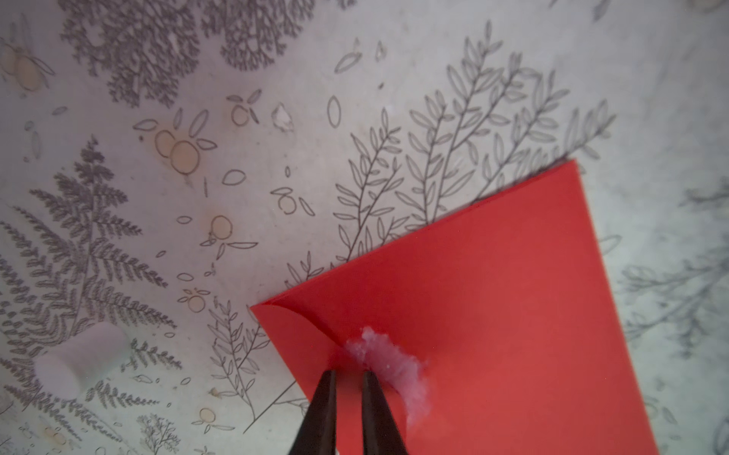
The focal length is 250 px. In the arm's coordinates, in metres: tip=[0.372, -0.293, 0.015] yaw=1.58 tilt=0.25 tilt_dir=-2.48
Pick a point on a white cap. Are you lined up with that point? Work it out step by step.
White cap: pixel (82, 359)
Going straight down, the gripper lands at: (355, 380)
Offset right in the picture ≈ -0.100 m
Offset up in the picture ≈ 0.010 m
Picture right, in the arm's axes = (cos(yaw), sin(yaw)) = (cos(1.58), sin(1.58)) = (-0.009, 1.000)
Picture up, in the arm's axes = (-sin(yaw), cos(yaw)) = (-1.000, -0.009)
Move = offset right × picture right + offset up × picture up = -0.100 × (-0.009, 1.000) + 0.010 × (-1.000, -0.009) = (-0.009, -0.100) m
Goal = tip + move = (0.372, -0.293) + (-0.009, -0.100) = (0.363, -0.393) m
Distance to move = √((-0.009)² + (-0.100)²) = 0.100 m
Lined up (within 0.02 m)? 0.100 ≥ 0.02, so no
